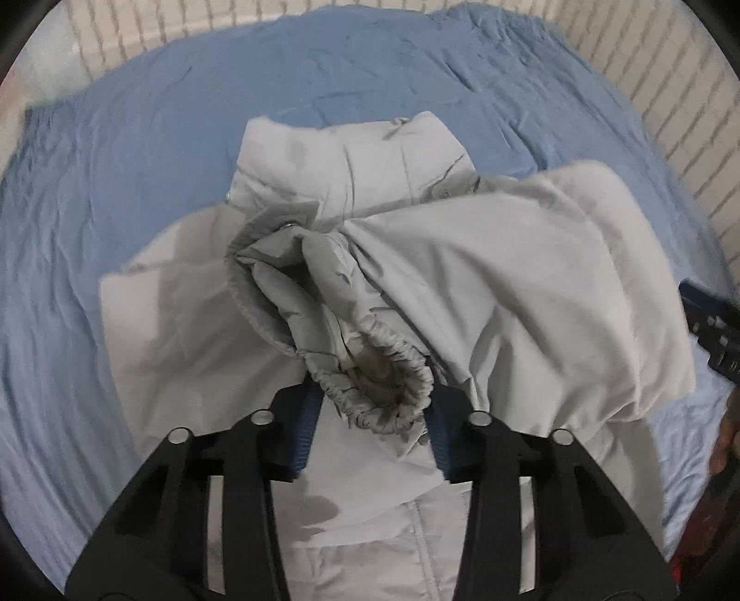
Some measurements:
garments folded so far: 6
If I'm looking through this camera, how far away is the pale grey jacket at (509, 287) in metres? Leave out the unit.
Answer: 0.149
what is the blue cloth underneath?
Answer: the blue cloth is under a pale grey garment.
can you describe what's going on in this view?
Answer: a pale grey piece of clothing is lying partly bunched up on a wrinkled blue cloth, with a striped cream surface showing in the upper corners. two dark gripper jaws reach in from the bottom, close to a gathered, elastic-looking edge of the fabric. part of another dark device and a hand can be seen at the right edge.
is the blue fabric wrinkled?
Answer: yes, the blue fabric has wrinkles all over it.
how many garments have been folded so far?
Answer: 6 garments have been folded so far.
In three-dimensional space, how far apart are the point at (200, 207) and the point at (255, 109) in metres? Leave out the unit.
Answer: 0.194
